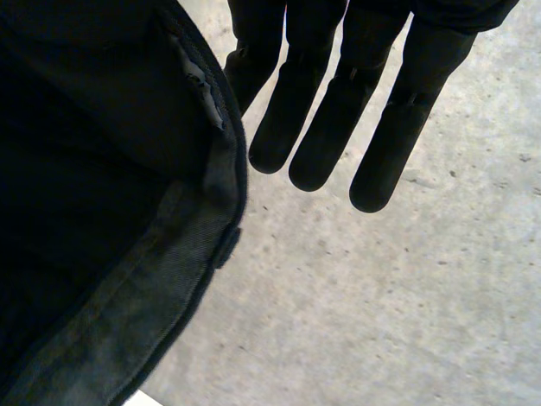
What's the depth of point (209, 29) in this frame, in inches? Approximately 31.0in.
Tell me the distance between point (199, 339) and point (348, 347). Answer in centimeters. roughly 28.0cm
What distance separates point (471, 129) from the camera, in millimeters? 589mm, roughly.
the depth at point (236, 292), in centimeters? About 64.9cm from the camera.
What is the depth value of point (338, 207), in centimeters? Somewhere near 62.5cm.
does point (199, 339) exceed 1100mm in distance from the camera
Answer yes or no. no
